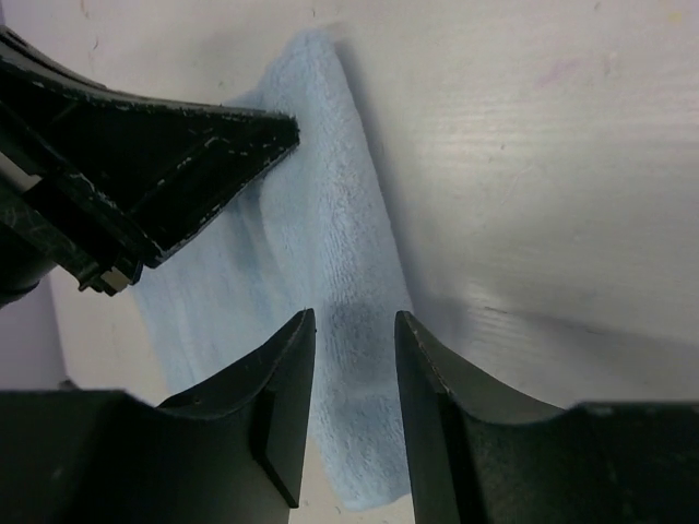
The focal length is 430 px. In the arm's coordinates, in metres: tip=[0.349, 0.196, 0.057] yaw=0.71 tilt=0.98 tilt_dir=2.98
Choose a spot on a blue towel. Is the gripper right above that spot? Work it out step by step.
Blue towel: pixel (301, 240)
Spot straight below the gripper: (432, 296)
Offset right in the image ≈ -0.051 m
Offset up in the image ≈ 0.022 m
Image right, in the arm's axes = (cos(yaw), sin(yaw)) = (cos(0.71), sin(0.71)) = (0.758, 0.652)
Image up, in the arm's axes = (-sin(yaw), cos(yaw)) = (-0.652, 0.758)
Move = offset right * image right + offset up * image up = -0.051 * (0.758, 0.652) + 0.022 * (-0.652, 0.758) = (-0.053, -0.017) m
Target = tip + move = (0.349, 0.196) + (-0.053, -0.017) = (0.296, 0.179) m
Length of the move = sqrt((-0.053)^2 + (-0.017)^2) = 0.056 m
Lined up (within 0.02 m)? 0.056 >= 0.02, so no
